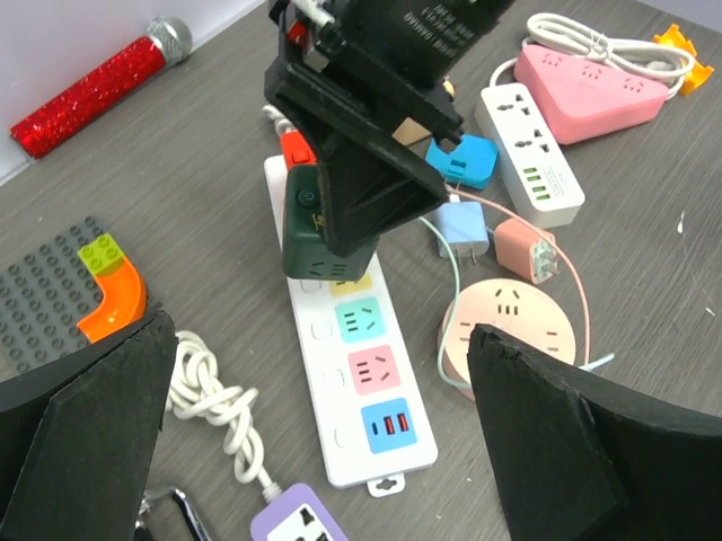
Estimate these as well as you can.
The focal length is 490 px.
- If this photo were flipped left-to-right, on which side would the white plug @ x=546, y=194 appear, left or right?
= left
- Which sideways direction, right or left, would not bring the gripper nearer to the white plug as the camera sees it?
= left
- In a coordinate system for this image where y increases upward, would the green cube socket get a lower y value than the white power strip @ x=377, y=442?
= no
